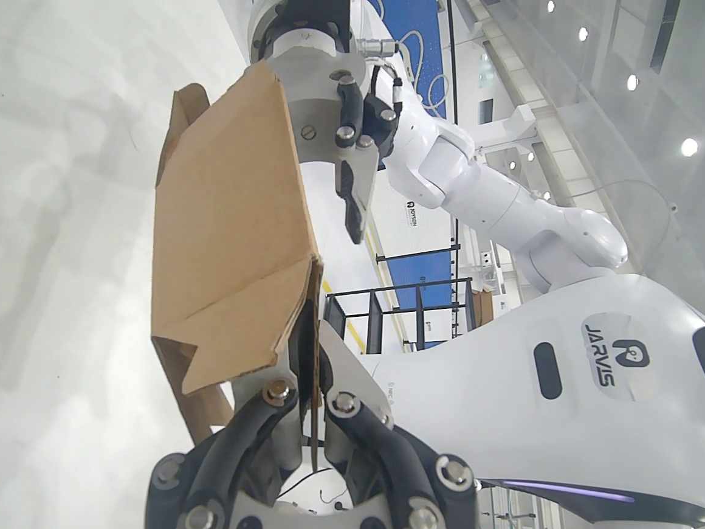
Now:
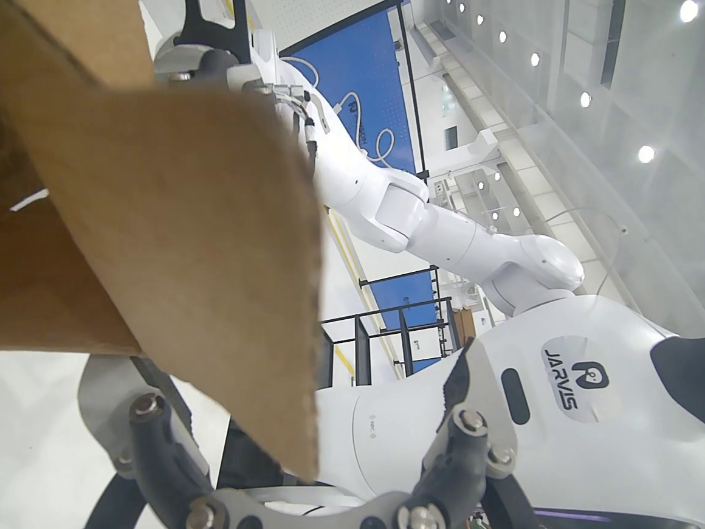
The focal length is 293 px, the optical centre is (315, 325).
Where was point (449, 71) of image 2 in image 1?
[490, 39]
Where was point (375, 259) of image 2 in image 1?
[396, 234]
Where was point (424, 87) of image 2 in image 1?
[462, 54]
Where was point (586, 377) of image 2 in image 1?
[627, 355]
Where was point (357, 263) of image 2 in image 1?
[376, 238]
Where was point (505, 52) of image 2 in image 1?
[552, 23]
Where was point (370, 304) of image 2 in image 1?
[385, 281]
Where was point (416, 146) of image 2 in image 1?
[451, 115]
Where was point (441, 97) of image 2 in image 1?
[479, 66]
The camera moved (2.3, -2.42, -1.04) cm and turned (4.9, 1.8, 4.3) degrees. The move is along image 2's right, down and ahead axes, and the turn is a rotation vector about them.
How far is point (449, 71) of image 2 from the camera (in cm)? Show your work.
Same point in image 1: (490, 39)
Lens distortion: too large to triangulate
Estimated depth ≈ 490.1 cm
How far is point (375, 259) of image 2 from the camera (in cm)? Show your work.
Same point in image 1: (396, 234)
Lens distortion: small
With the camera's turn undone = (396, 234) rotated by (-4.9, -1.8, -4.3) degrees = (379, 256)
Parallax in x = 379 − 375 = 4 px, too small to triangulate
Estimated depth ≈ 385.1 cm
